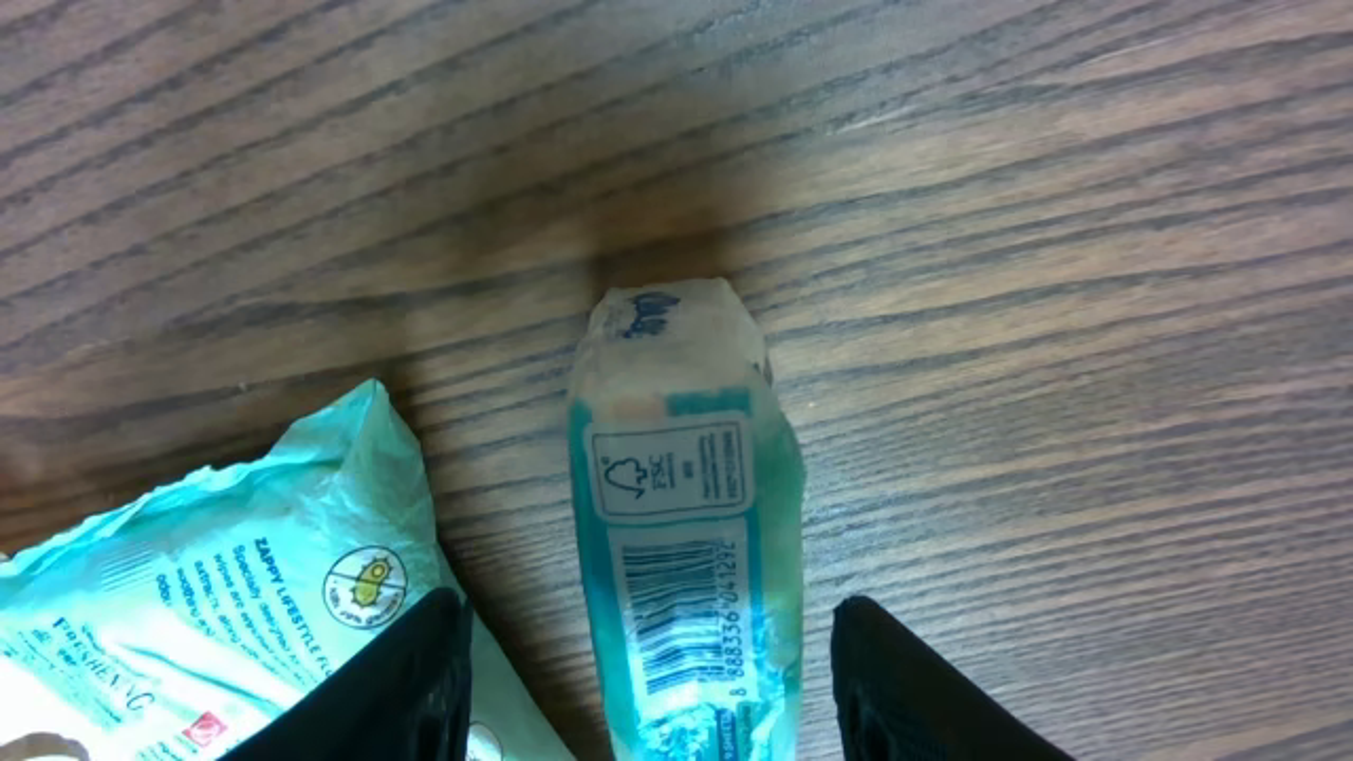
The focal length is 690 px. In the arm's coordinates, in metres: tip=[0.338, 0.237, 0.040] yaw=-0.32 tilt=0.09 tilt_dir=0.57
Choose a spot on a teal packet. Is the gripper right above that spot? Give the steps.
Teal packet: pixel (683, 447)
Going straight down, the gripper lands at: (668, 629)
Offset right in the image ≈ 0.001 m
Offset up in the image ≈ 0.033 m
Image right, in the arm's axes = (cos(yaw), sin(yaw)) = (cos(-0.32), sin(-0.32)) = (0.949, -0.315)
Image up, in the arm's axes = (-sin(yaw), cos(yaw)) = (0.315, 0.949)
Move = offset right × image right + offset up × image up = 0.001 × (0.949, -0.315) + 0.033 × (0.315, 0.949) = (0.011, 0.031) m
Goal = tip + move = (0.338, 0.237) + (0.011, 0.031) = (0.349, 0.268) m
Length of the move = √(0.011² + 0.031²) = 0.033 m
Lined up (within 0.02 m)? 0.033 ≥ 0.02, so no
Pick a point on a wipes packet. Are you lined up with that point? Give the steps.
Wipes packet: pixel (191, 609)
Going straight down, the gripper lands at: (668, 629)
Offset right in the image ≈ -0.072 m
Offset up in the image ≈ -0.004 m
Image right, in the arm's axes = (cos(yaw), sin(yaw)) = (cos(-0.32), sin(-0.32)) = (0.949, -0.315)
Image up, in the arm's axes = (-sin(yaw), cos(yaw)) = (0.315, 0.949)
Move = offset right × image right + offset up × image up = -0.072 × (0.949, -0.315) + (-0.004) × (0.315, 0.949) = (-0.070, 0.019) m
Goal = tip + move = (0.338, 0.237) + (-0.070, 0.019) = (0.268, 0.256) m
Length of the move = √((-0.070)² + 0.019²) = 0.073 m
Lined up (within 0.02 m)? 0.073 ≥ 0.02, so no
